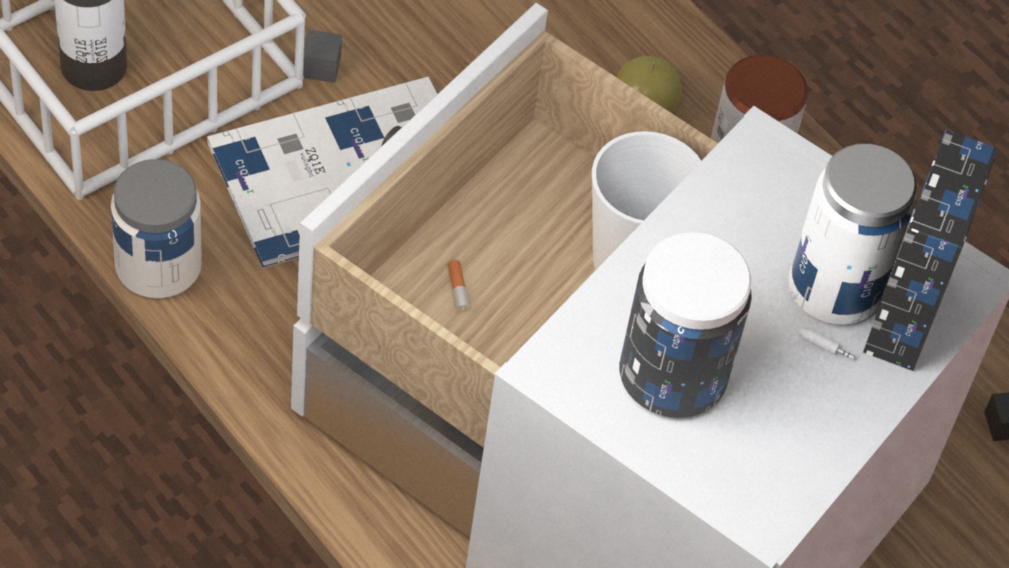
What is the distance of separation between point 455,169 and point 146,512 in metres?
0.939

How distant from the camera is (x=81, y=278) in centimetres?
303.3

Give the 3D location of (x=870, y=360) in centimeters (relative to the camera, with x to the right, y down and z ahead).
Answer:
(26.6, 5.6, 187.3)

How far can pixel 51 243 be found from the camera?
3058 mm

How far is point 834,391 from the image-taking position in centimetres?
185.6

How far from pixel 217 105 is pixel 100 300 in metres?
0.742

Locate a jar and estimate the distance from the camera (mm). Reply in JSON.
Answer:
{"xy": [156, 228], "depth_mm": 2122}

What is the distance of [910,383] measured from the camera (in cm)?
186.5

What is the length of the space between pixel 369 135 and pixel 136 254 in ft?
0.887

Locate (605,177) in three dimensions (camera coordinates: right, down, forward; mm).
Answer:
(79, -84, 2024)

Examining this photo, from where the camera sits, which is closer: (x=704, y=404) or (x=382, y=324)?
(x=704, y=404)

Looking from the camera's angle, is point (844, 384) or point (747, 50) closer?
point (844, 384)

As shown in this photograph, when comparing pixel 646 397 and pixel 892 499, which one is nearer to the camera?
pixel 646 397

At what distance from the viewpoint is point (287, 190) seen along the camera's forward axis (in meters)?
2.271

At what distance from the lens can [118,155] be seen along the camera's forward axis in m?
2.289

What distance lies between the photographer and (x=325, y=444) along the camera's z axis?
2137 mm

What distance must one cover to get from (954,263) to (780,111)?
1.654 ft

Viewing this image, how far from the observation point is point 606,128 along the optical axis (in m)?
2.095
